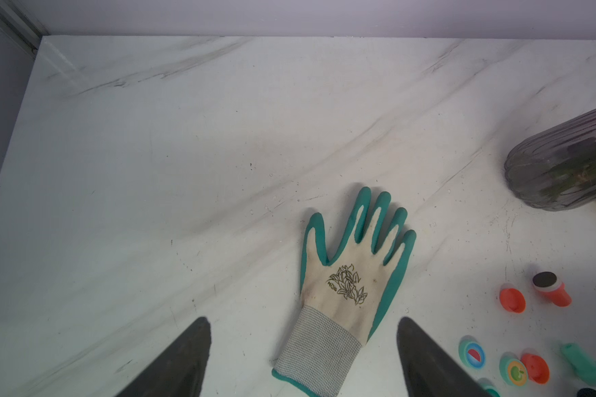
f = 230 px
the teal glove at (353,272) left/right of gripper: right
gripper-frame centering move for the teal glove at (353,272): right by 53 mm, down by 100 mm
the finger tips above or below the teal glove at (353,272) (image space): below
